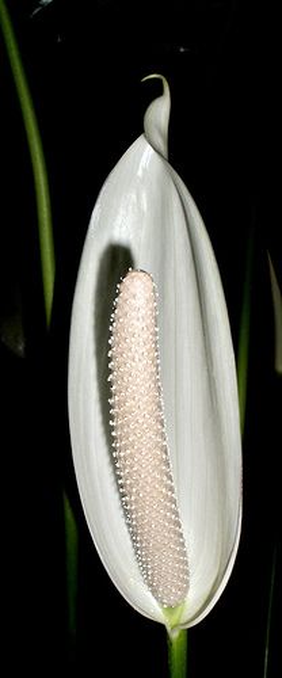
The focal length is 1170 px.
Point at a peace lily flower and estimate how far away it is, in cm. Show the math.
Location: (179, 373)
Edges: (151, 76), (171, 625)
Span in pixels = √((171 − 151)² + (625 − 76)²) = 549 px
True span ≈ 10.5 cm
Depth = focal length × true span ÷ span in pixels = 1170 × 10.5 ÷ 549 = 22.4 cm
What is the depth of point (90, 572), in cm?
31.9
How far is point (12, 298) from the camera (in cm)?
28.3
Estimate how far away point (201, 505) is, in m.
0.227
